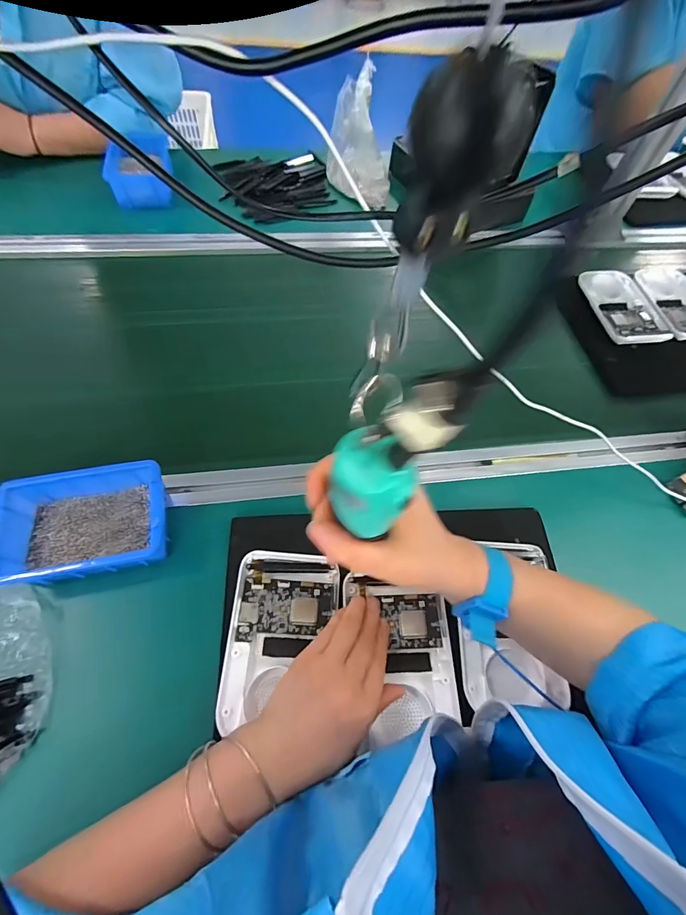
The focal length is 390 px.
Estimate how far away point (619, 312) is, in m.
0.605
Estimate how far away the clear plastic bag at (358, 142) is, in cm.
67.3
